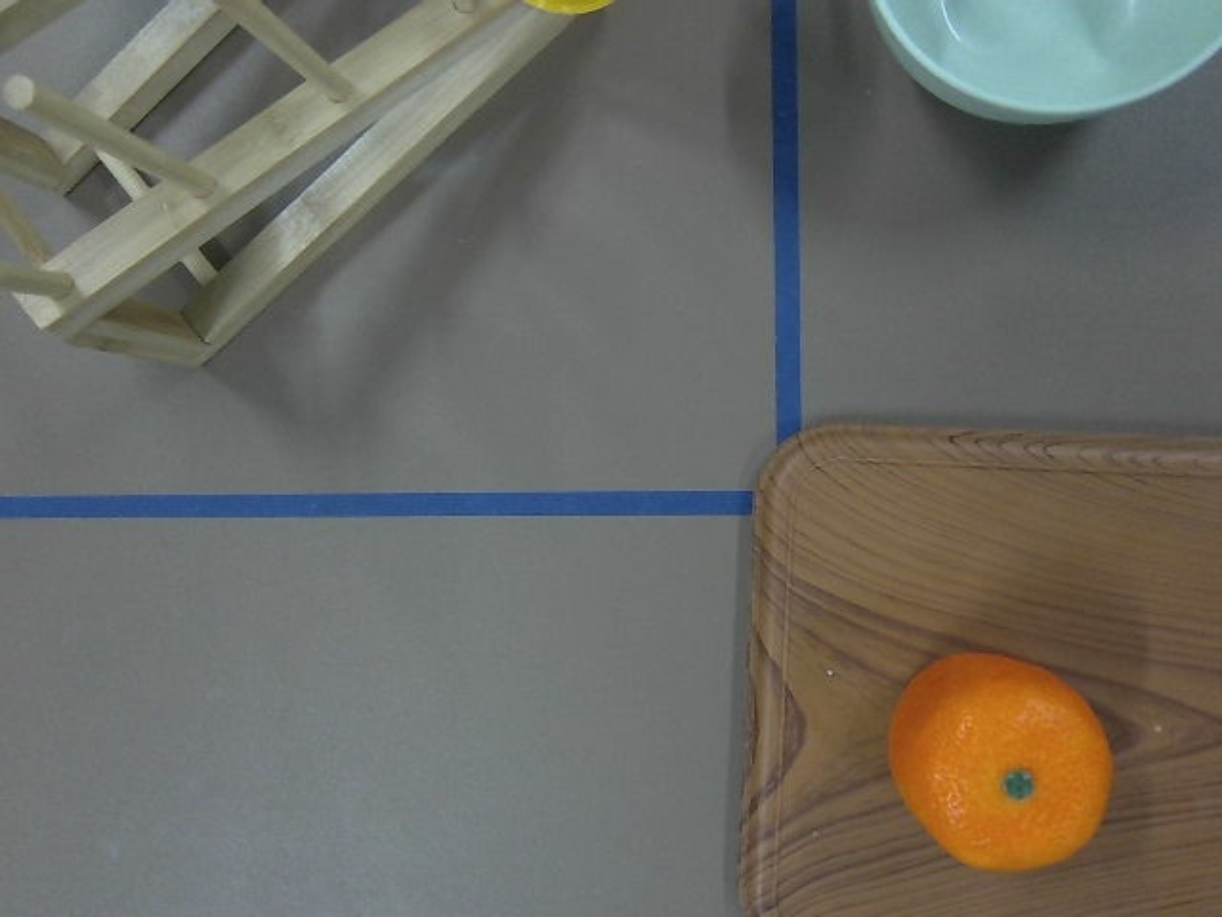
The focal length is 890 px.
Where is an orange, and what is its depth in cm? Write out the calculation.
Location: (999, 755)
Edges: (1000, 656), (1000, 870)
Size in pixels = 870 - 656 = 214 px
Physical size ≈ 7.0 cm
Depth = focal length × physical size / size in pixels = 890 × 7.0 / 214 = 29.1 cm
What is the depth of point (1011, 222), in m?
0.348
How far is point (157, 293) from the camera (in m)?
0.390
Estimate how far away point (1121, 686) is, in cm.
33.3
